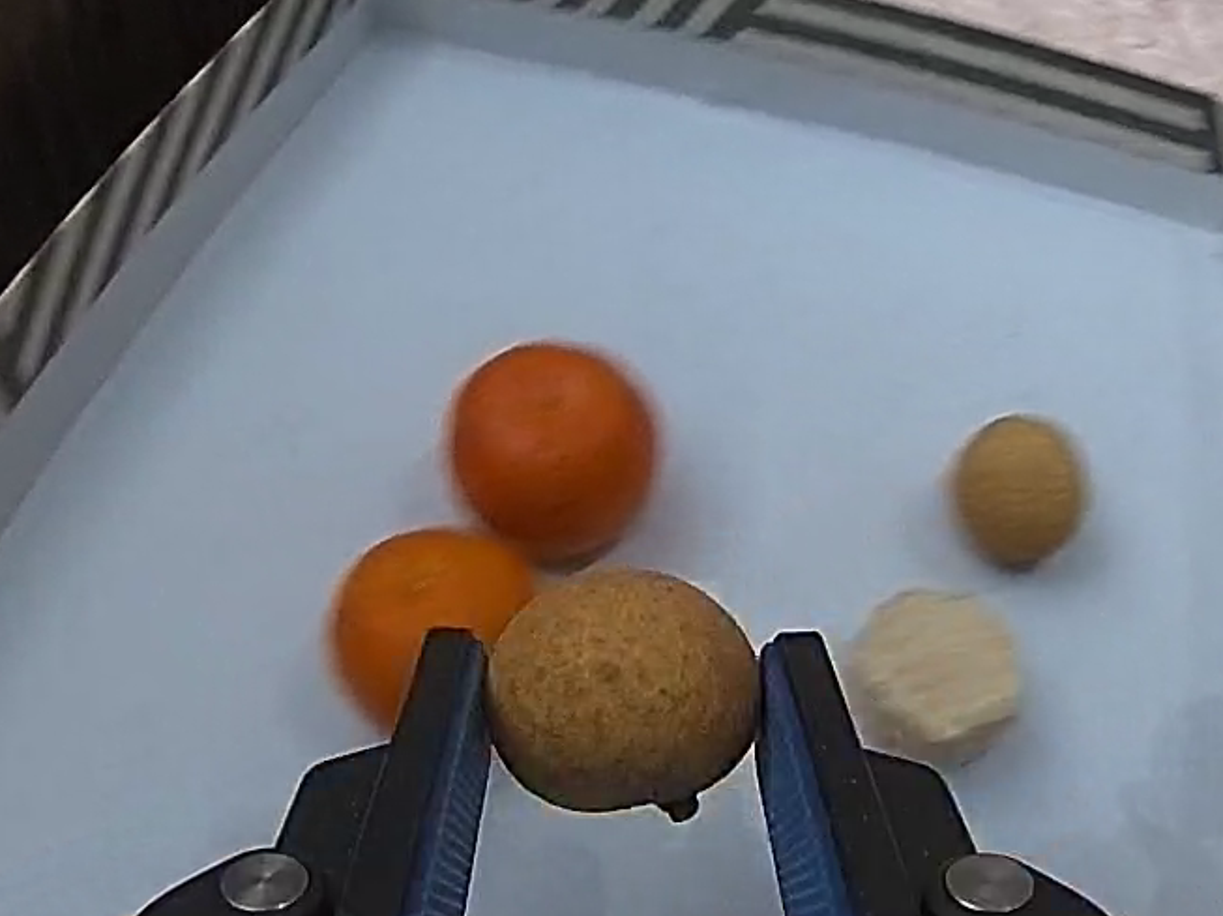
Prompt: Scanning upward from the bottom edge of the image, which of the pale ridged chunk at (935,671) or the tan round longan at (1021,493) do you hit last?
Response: the tan round longan

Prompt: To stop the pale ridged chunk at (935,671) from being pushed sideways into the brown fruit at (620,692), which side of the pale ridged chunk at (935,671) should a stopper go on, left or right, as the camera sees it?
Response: left

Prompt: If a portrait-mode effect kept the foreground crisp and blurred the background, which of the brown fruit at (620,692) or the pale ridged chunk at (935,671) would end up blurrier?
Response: the pale ridged chunk

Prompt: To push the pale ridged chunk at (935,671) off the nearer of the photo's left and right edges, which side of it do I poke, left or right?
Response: left

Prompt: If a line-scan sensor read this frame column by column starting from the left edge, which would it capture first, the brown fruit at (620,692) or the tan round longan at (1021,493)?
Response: the brown fruit

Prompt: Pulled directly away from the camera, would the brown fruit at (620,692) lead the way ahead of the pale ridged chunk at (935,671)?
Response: no

